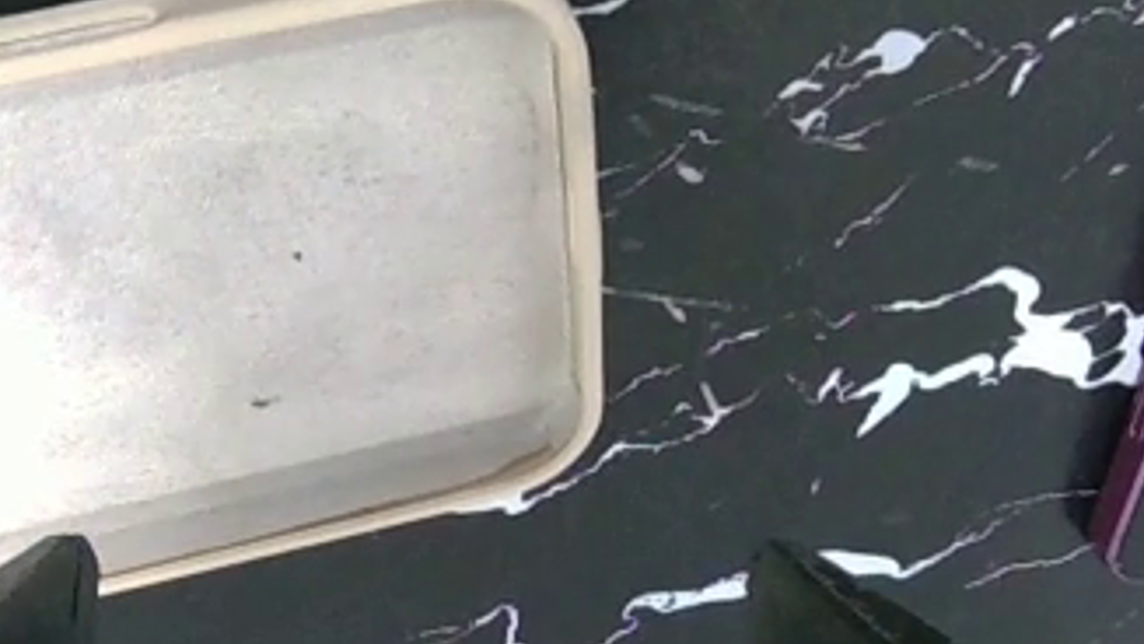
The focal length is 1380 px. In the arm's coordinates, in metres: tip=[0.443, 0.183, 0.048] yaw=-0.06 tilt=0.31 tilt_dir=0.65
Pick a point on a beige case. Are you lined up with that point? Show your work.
Beige case: pixel (204, 274)
Spot straight below the gripper: (354, 359)
Error right in the image ≈ -0.017 m
Error up in the image ≈ 0.015 m
Image right, in the arm's axes = (cos(yaw), sin(yaw)) = (cos(-0.06), sin(-0.06)) = (0.998, -0.060)
Image up, in the arm's axes = (-sin(yaw), cos(yaw)) = (0.060, 0.998)
Move = error right * image right + error up * image up = -0.017 * (0.998, -0.060) + 0.015 * (0.060, 0.998) = (-0.016, 0.016) m
New position = tip + move = (0.443, 0.183) + (-0.016, 0.016) = (0.427, 0.199) m
Length of the move = sqrt((-0.016)^2 + 0.016^2) = 0.023 m
Lined up (within 0.02 m)? 0.023 >= 0.02, so no
